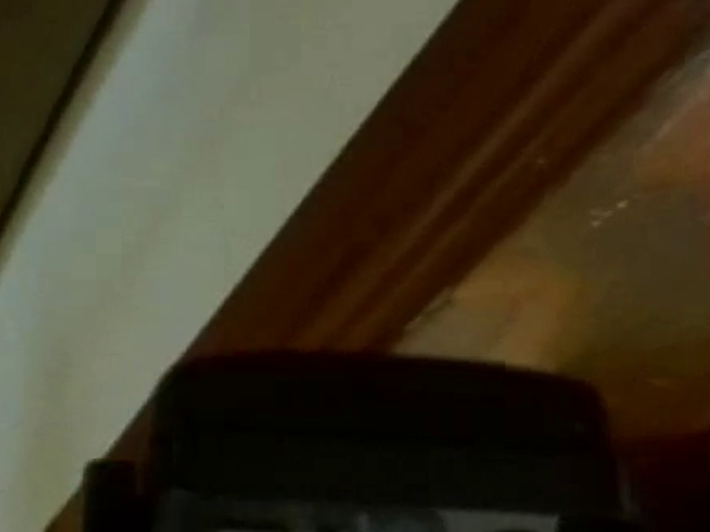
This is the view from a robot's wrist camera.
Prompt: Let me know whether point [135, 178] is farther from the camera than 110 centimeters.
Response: No

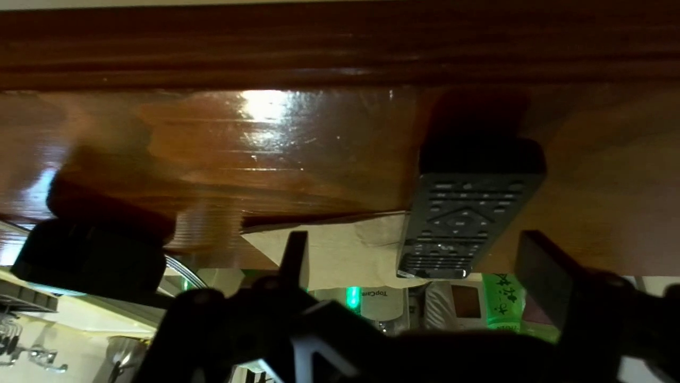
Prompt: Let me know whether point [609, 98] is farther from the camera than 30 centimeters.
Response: No

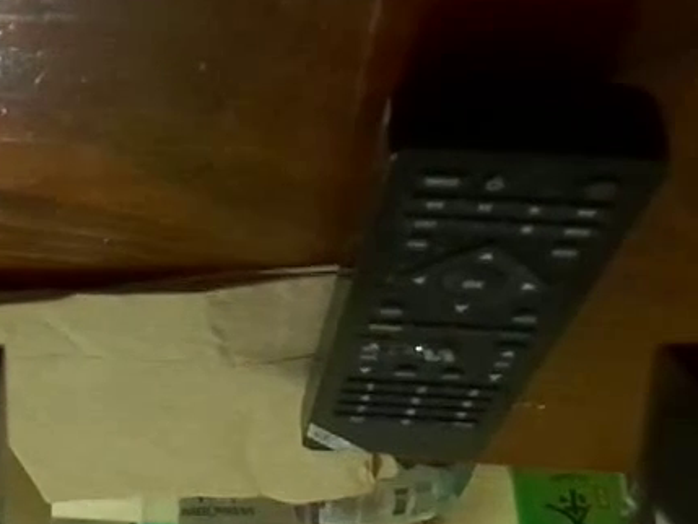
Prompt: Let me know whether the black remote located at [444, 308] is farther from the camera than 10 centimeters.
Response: Yes

